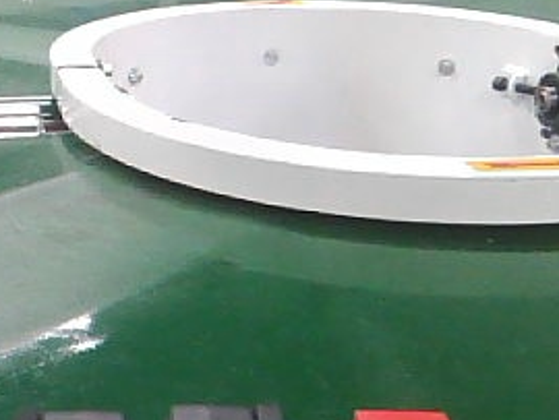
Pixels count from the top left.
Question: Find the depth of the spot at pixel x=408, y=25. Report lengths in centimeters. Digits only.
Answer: 122.1

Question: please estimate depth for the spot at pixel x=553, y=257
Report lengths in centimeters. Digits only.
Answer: 64.2

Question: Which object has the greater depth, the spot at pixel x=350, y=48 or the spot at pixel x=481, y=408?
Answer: spot at pixel x=350, y=48

